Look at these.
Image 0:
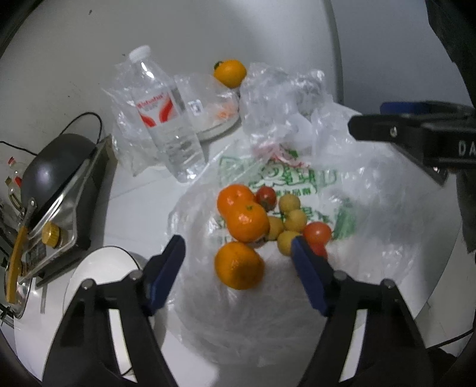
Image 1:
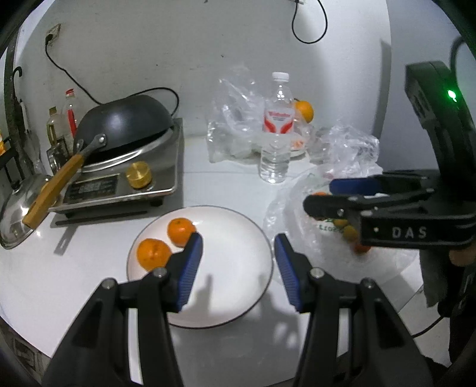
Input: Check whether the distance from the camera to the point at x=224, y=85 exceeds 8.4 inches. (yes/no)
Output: Yes
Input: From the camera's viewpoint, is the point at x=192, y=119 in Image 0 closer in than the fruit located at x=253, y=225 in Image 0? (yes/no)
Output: No
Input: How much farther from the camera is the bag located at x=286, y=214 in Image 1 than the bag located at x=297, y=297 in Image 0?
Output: 5.2 inches
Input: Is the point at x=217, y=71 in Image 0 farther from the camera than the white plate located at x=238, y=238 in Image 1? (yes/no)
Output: Yes
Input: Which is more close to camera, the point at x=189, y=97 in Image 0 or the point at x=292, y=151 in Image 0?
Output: The point at x=292, y=151 in Image 0
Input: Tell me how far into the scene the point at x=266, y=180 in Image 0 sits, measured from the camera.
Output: Around 10.0 inches
